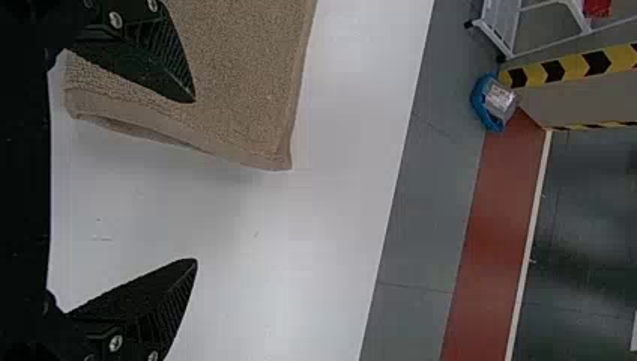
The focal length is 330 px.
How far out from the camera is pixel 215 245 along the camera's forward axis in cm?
26.4

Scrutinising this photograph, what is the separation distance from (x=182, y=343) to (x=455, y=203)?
1.844 meters

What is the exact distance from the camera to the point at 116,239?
22.4cm

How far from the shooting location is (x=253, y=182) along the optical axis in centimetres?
28.0

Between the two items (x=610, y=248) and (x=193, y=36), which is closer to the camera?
(x=193, y=36)

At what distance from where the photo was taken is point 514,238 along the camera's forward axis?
91.52 inches

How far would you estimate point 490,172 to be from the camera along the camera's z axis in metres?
2.084

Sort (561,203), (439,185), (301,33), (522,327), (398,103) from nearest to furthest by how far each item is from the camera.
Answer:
(301,33)
(398,103)
(439,185)
(522,327)
(561,203)

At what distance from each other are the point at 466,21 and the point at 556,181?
170.3 centimetres

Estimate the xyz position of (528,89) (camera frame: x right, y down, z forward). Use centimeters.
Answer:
(127.1, -55.7, 201.0)

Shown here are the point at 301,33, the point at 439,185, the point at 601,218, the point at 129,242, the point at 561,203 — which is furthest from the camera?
the point at 601,218

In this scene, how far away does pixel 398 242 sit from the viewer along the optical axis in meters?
1.604

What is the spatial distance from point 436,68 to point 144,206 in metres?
1.748

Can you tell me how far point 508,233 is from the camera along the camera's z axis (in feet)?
7.450

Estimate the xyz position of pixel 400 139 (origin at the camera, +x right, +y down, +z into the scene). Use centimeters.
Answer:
(9.1, -4.7, 38.5)

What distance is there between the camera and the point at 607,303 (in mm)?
3756

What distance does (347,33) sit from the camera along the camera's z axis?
0.332 metres

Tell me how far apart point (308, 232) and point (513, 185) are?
2375 mm

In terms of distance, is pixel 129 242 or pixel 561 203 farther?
pixel 561 203

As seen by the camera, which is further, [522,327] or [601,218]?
[601,218]

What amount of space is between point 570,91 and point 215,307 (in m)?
2.343

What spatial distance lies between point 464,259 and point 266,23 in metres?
2.012

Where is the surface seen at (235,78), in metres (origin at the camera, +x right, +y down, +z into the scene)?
(-0.069, -0.079, 0.256)
